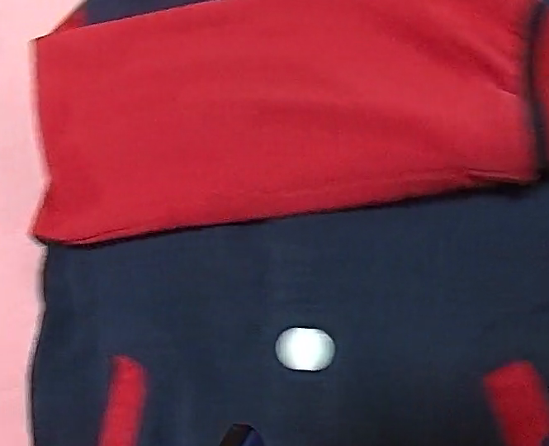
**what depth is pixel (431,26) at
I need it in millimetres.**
approximately 215 millimetres

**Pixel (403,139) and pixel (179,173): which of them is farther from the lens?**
pixel (179,173)

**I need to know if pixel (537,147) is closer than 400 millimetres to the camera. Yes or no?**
yes

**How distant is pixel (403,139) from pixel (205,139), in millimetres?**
approximately 96 millimetres

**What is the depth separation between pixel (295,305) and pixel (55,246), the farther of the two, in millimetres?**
approximately 61 millimetres

